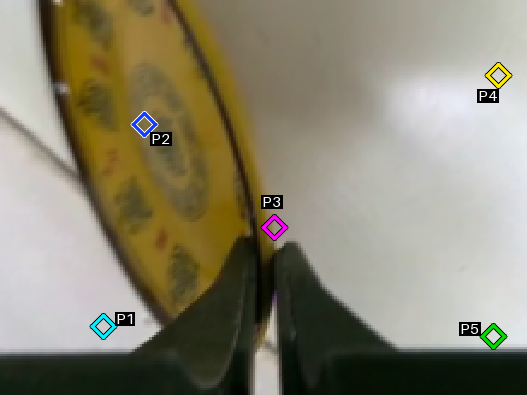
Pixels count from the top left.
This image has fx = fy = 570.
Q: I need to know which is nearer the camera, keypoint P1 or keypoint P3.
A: keypoint P3
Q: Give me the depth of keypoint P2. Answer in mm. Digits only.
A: 205
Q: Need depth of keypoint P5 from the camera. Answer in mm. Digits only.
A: 233
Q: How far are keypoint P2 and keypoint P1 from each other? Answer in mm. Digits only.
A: 169
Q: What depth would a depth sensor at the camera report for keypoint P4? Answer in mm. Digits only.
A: 176
